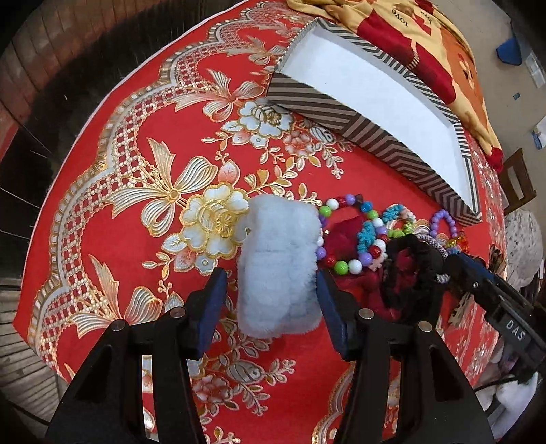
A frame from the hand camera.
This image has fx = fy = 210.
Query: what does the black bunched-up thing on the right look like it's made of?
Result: soft fabric
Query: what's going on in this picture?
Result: a black two-fingered gripper is over a table with a red floral cloth, with a pale blurry object, colorful beaded loops, some dark bunched fabric and a white tray with striped sides on it.
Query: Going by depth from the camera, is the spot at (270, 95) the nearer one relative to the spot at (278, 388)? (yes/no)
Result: No.
